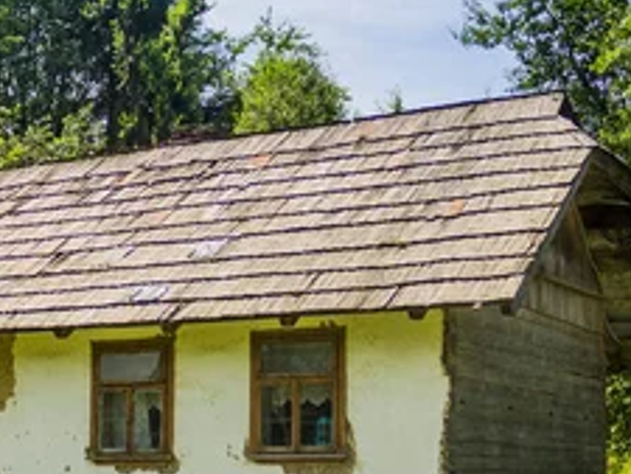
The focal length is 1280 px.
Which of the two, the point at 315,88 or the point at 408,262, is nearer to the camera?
the point at 408,262

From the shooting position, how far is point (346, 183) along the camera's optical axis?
48.9 feet

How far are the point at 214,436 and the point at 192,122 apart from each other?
104 ft

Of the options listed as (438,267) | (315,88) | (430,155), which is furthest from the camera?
(315,88)

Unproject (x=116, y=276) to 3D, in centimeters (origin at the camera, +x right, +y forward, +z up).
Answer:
(-226, 1451, -45)

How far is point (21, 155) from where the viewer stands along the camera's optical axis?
34224mm

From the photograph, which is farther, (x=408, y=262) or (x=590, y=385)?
(x=590, y=385)

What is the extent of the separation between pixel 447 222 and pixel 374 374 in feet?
5.70

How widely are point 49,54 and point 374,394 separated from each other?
36398 mm

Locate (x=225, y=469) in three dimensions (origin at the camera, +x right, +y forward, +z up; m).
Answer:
(-0.94, 13.24, -2.44)

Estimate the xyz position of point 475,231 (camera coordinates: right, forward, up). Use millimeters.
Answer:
(1582, 12768, 48)

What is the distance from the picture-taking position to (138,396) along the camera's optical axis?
14038 mm

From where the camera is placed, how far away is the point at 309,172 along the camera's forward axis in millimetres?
15594

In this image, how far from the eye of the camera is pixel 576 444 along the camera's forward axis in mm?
15899

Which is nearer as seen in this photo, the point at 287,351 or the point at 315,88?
the point at 287,351

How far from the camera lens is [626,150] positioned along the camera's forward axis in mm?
24783

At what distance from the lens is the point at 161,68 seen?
43.6 m

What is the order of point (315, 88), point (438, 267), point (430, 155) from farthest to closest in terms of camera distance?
point (315, 88)
point (430, 155)
point (438, 267)

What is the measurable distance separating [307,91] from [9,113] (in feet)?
33.0

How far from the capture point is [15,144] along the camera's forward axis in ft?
113

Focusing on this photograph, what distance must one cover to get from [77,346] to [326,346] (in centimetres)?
315

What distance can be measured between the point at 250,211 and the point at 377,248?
94.9 inches

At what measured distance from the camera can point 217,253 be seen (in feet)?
46.6
